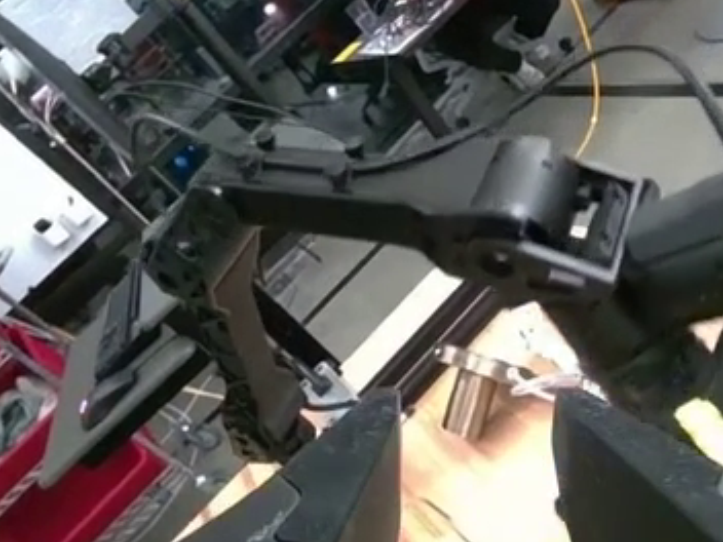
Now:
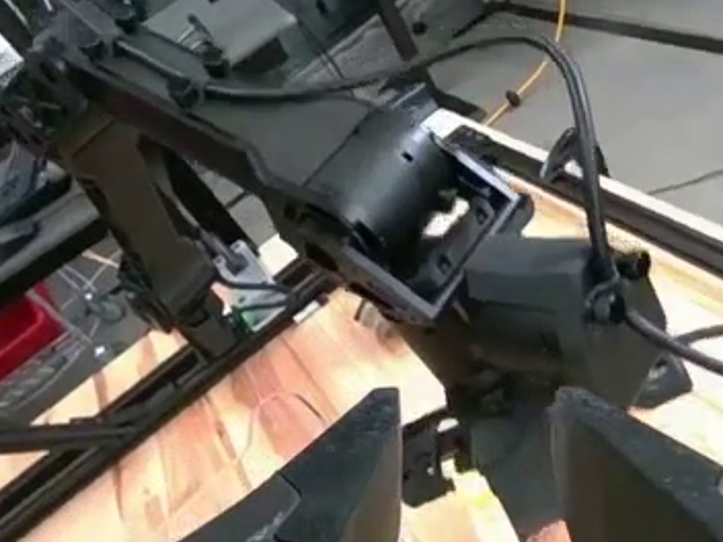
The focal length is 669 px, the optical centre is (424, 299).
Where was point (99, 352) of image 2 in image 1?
[200, 481]
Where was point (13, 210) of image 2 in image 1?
[114, 361]
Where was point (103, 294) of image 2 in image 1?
[199, 424]
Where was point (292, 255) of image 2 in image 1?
[377, 364]
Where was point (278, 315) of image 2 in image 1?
hidden
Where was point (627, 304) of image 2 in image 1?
moved
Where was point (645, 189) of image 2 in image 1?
hidden
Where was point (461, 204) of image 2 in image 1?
moved
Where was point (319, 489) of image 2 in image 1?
on the gripper
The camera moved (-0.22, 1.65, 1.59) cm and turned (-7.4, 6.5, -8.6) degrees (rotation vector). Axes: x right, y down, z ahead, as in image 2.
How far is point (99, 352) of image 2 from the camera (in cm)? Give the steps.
In image 1: (200, 481)
Lens distortion: small
Without the rotation = (200, 481) rotated by (7.4, -6.5, 8.6) degrees = (99, 356)
Disparity in y = 356 − 352 = 4 px, too small to triangulate
Depth by eye ≈ 235.1 cm
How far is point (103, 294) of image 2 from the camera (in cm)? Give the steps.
In image 1: (199, 424)
Lens distortion: small
Without the rotation = (199, 424) rotated by (7.4, -6.5, 8.6) degrees = (104, 298)
Disparity in y = 298 − 294 = 4 px, too small to triangulate
Depth by eye ≈ 256.8 cm
